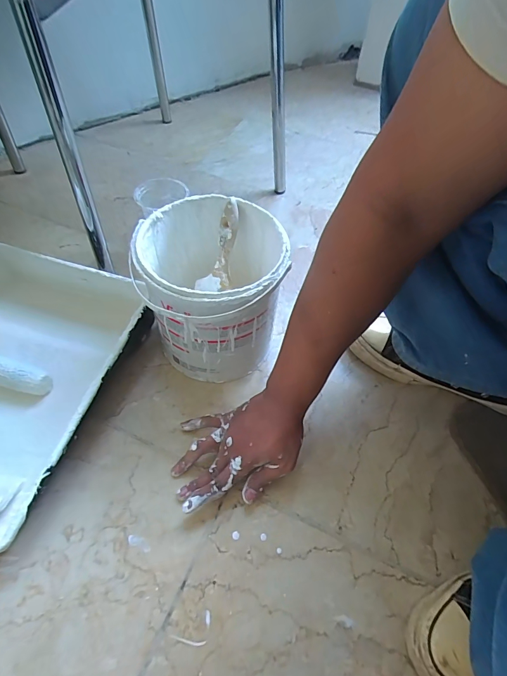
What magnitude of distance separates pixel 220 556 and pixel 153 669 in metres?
0.110

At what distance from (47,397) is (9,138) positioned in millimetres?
652

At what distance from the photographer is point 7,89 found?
0.672m

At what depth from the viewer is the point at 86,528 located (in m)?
0.405

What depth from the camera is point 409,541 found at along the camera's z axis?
416mm

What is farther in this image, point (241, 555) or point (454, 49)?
point (241, 555)

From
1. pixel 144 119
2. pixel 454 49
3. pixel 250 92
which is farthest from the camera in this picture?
pixel 250 92

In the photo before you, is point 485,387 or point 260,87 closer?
point 485,387

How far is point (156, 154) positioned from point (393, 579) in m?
0.943

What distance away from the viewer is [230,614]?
369mm

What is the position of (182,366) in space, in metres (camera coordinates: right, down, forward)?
(-0.104, 0.042, 0.521)

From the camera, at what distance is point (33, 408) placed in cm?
45.6

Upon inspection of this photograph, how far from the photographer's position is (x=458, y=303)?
405 millimetres

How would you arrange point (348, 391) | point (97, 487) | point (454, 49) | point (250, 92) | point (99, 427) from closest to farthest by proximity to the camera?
point (454, 49) < point (97, 487) < point (99, 427) < point (348, 391) < point (250, 92)

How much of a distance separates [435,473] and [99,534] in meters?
0.417

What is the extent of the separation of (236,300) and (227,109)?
34.98 inches

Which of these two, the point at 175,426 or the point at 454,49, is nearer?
the point at 454,49

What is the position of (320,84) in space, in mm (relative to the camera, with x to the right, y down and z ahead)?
(221, -838, 1180)

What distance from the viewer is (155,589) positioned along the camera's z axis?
14.86 inches

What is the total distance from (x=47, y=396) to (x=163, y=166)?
0.607 metres

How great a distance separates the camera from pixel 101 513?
1.358ft

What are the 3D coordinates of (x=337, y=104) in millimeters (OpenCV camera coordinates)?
(256, -711, 1085)

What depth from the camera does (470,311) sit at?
0.406 metres
